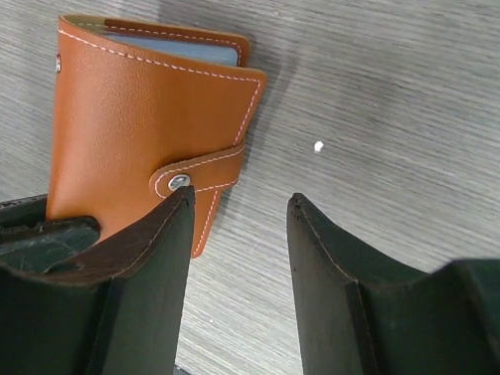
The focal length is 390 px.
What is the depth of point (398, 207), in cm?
16.4
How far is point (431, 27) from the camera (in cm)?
13.7
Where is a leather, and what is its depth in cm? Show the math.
Pixel: (143, 115)
Endpoints: (53, 124), (243, 149)
Apparent size = √((243 - 53)² + (149 - 124)²) = 192 px
Real size ≈ 7.6 cm
Distance from the camera = focal length · real size / apparent size = 390 · 7.6 / 192 = 15.4 cm
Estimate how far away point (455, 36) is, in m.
0.134
